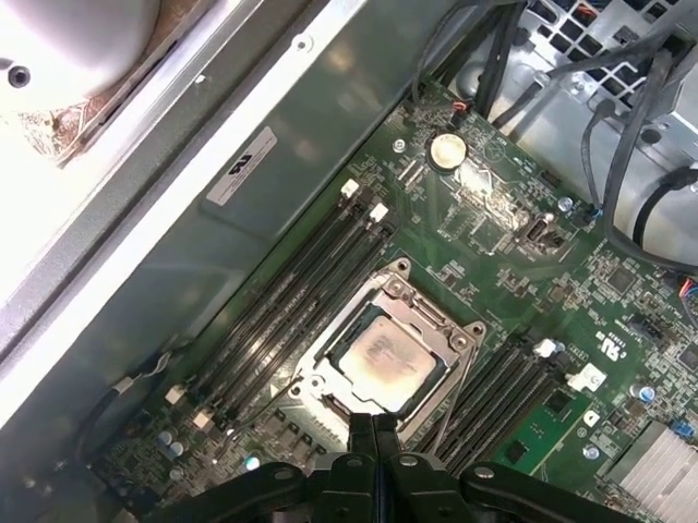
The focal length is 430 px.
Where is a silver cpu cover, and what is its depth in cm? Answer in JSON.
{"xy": [390, 354], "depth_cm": 23.8}
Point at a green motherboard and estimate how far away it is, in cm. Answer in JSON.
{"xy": [505, 250], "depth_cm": 24.7}
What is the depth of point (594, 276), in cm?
24.5
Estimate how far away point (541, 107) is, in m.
0.26
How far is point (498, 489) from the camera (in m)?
0.10
